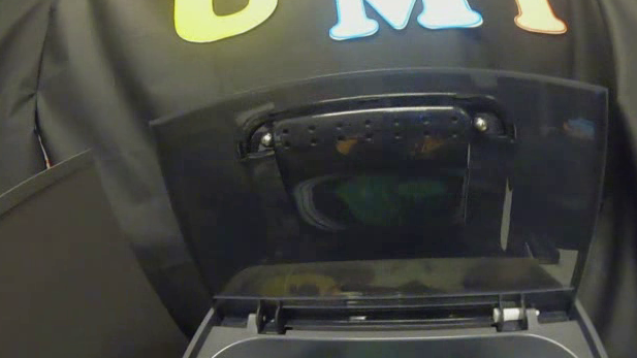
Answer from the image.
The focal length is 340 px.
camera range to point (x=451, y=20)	70.2 cm
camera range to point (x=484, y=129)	22.3 cm
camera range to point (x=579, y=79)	68.3 cm
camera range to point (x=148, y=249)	90.1 cm
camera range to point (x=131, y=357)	27.0 cm
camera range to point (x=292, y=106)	25.0 cm
